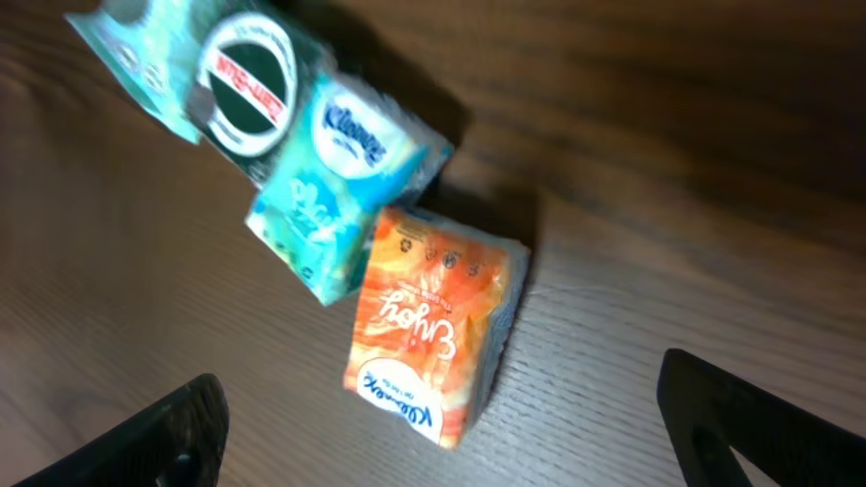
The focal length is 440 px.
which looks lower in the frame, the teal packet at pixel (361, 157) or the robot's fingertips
In the frame, the robot's fingertips appear lower than the teal packet at pixel (361, 157).

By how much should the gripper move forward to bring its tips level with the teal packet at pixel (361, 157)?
7.8 centimeters or so.

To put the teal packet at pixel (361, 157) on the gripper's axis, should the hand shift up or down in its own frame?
Go up.

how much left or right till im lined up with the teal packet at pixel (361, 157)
It comes to 2.3 centimeters left.

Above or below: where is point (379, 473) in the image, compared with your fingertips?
In the image, point (379, 473) is below the fingertips.

